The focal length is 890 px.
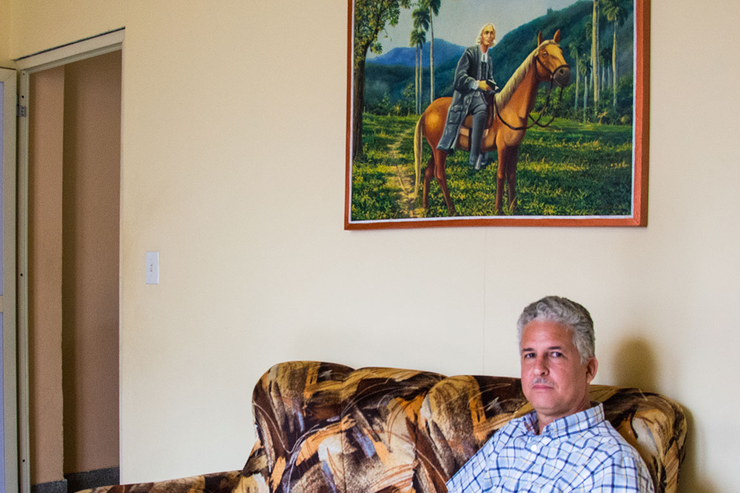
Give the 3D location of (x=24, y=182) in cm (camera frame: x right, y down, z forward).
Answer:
(-163, -30, 415)

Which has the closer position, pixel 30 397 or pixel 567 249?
pixel 567 249

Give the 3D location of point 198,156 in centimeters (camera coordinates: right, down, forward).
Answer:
(-65, -34, 335)

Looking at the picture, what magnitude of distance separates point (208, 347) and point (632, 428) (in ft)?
5.70

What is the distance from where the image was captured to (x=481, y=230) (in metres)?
2.57

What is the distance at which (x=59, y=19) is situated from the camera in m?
4.00

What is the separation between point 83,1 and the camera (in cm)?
387

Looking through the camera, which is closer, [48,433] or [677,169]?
[677,169]

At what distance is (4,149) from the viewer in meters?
4.06

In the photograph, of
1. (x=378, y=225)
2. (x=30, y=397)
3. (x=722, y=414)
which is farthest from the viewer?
(x=30, y=397)

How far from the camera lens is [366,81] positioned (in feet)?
9.24

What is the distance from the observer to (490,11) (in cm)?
256

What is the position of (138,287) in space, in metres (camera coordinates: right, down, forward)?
(-0.94, 0.17, 3.56)

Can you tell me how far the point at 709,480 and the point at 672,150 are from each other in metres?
0.80

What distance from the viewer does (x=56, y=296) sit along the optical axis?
4298 millimetres

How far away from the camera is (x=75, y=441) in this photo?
4565 mm

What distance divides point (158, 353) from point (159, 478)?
0.49 metres

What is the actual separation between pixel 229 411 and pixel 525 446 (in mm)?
1460

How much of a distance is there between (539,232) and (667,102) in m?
0.46

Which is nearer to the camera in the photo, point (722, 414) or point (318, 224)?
point (722, 414)

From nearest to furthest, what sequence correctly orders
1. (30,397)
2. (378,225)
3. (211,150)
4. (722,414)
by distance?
(722,414) < (378,225) < (211,150) < (30,397)

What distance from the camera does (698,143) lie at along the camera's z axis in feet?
7.25

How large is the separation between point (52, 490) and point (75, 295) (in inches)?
40.2
